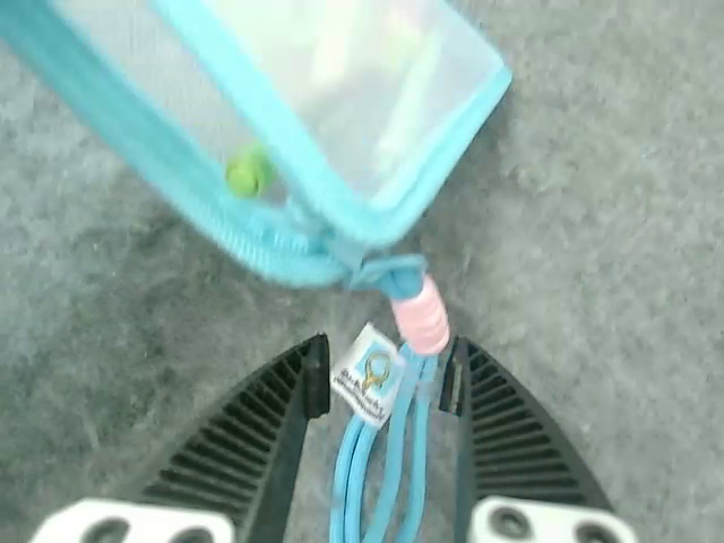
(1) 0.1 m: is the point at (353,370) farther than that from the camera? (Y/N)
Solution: Y
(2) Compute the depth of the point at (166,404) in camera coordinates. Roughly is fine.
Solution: around 0.19 m
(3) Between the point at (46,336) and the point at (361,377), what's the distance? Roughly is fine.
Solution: around 0.12 m
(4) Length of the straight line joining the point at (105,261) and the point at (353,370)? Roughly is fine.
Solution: around 0.11 m
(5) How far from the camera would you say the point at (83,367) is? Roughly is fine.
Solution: around 0.19 m
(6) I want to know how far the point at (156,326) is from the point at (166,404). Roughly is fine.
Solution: around 0.03 m
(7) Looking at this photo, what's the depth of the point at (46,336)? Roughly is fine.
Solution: around 0.19 m
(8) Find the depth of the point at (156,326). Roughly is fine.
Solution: around 0.20 m
